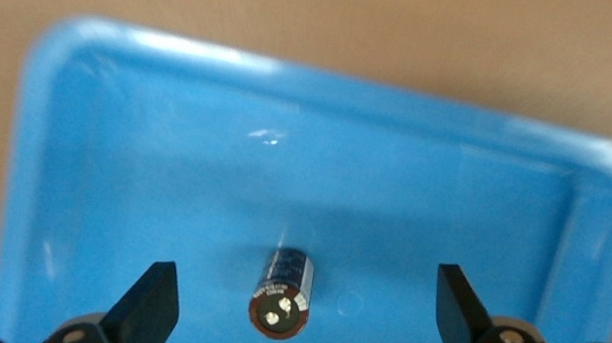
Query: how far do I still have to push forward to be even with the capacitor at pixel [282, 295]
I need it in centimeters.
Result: 3.6 cm.
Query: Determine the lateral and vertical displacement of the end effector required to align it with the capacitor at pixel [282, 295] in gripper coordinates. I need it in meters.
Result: It's 0.014 m left and 0.021 m down.
